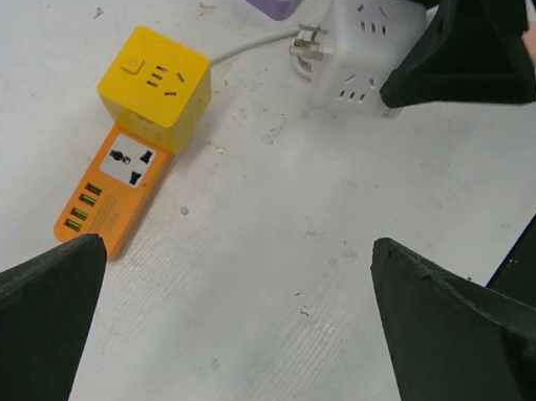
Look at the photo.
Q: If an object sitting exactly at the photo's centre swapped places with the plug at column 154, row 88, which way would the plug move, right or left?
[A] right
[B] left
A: A
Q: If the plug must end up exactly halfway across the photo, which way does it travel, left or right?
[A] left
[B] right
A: B
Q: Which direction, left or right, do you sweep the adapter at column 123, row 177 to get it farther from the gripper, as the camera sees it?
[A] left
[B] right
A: A
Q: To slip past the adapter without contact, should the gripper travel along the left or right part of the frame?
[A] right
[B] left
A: A
